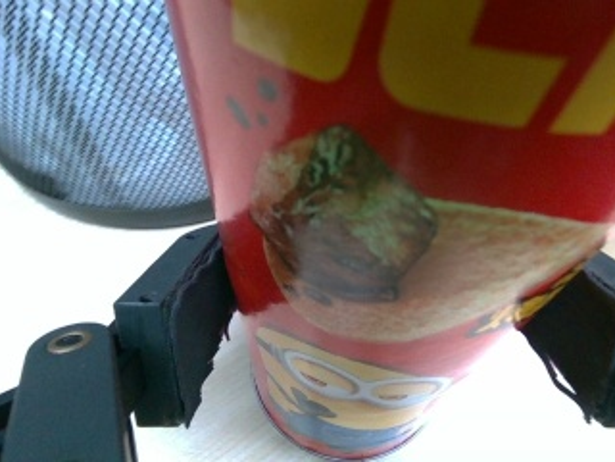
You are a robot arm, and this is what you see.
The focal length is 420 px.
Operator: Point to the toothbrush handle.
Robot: This photo doesn't show any toothbrush handle.
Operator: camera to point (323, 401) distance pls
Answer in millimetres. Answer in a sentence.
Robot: That's 86 millimeters.
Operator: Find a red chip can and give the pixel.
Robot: (431, 193)
